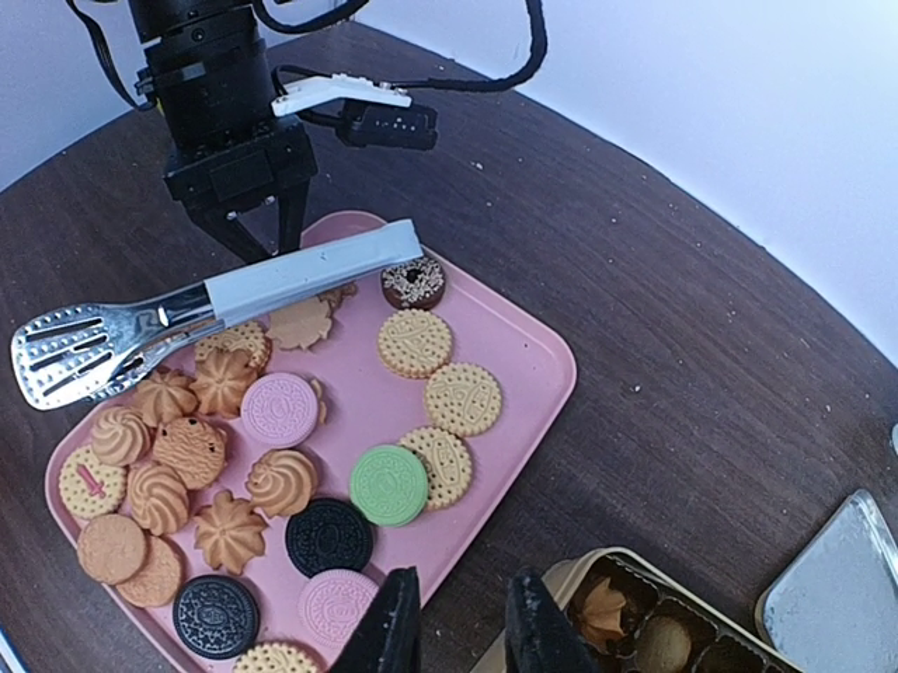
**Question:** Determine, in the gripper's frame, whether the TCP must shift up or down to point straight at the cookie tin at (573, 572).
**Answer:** down

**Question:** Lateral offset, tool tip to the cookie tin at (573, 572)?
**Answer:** right by 2 in

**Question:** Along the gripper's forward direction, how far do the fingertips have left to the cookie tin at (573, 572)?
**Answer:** 3 in

